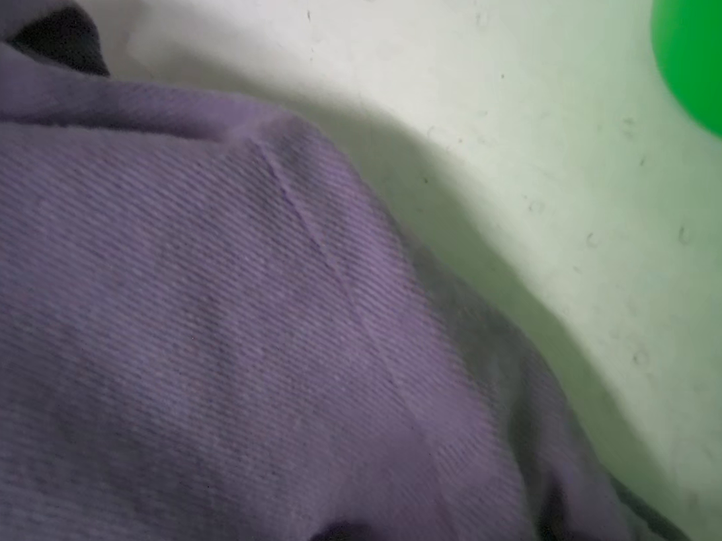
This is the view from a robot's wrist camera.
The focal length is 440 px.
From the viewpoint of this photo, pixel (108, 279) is 97 mm away.
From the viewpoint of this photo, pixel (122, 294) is 97 mm away.
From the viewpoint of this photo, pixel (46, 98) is 115 mm away.
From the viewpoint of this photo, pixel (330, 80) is 144 mm away.
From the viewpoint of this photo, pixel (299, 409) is 98 mm away.
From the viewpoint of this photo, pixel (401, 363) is 91 mm away.
